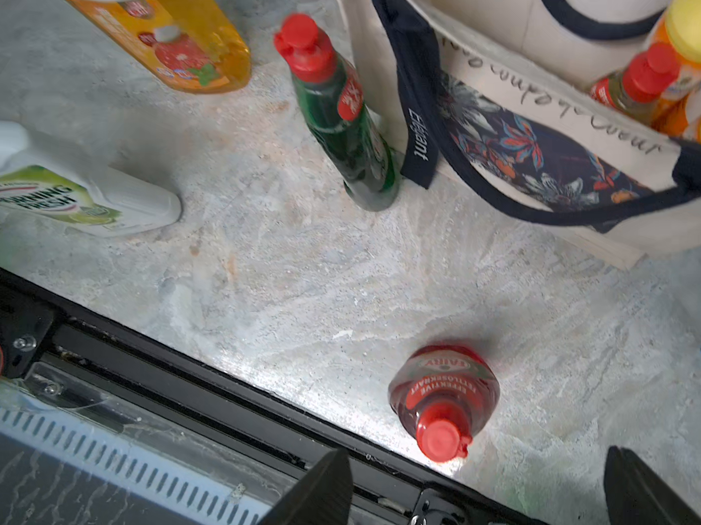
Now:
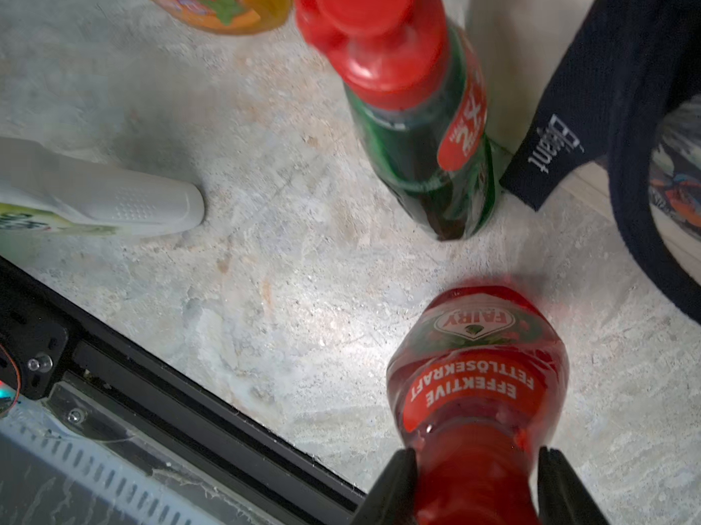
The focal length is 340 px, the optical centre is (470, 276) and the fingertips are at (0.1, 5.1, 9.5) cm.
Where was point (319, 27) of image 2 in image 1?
[282, 46]
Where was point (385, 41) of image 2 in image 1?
[308, 50]
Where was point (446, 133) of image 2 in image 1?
[340, 97]
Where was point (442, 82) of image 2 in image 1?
[334, 71]
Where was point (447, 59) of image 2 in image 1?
[335, 62]
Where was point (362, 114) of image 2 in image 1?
[300, 91]
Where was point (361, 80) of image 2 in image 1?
[299, 66]
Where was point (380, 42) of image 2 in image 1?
[306, 50]
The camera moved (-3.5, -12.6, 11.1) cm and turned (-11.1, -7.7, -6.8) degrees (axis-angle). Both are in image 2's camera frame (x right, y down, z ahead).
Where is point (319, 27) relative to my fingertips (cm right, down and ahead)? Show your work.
In image 1: (282, 46)
Lens distortion: small, but non-square pixels can throw off triangulation
Depth by eye ≈ 7.7 cm
Right of the camera ≈ -3.4 cm
Down from the camera ≈ -5.3 cm
From the fingertips = (right, down, depth) − fingertips = (-3.4, -5.3, 7.7) − (0.1, 5.1, 9.5) = (-3.5, -10.4, -1.8) cm
Between the fingers? no
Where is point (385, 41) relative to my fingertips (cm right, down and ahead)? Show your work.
In image 1: (308, 50)
Lens distortion: small, but non-square pixels can throw off triangulation
Depth by eye ≈ 7.7 cm
Right of the camera ≈ -2.0 cm
Down from the camera ≈ -5.0 cm
From the fingertips = (right, down, depth) − fingertips = (-2.0, -5.0, 7.7) − (0.1, 5.1, 9.5) = (-2.1, -10.1, -1.8) cm
Between the fingers? no
